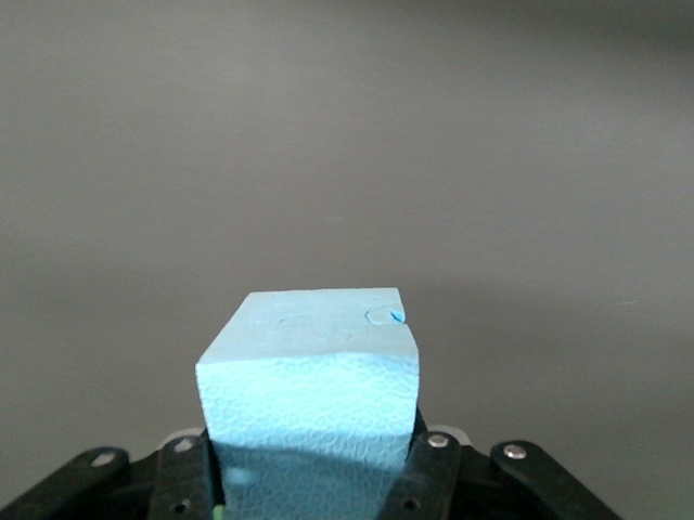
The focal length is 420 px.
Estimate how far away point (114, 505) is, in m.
0.102
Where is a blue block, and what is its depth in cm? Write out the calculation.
Position in the image: (309, 376)
Edges: (203, 407), (415, 402)
Apparent span = √((415 - 203)² + (407 - 402)²) = 212 px
Actual span ≈ 5.8 cm
Distance from the camera = focal length × actual span / apparent span = 420 × 5.8 / 212 = 11.5 cm
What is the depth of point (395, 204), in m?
0.529
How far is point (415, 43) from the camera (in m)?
0.485
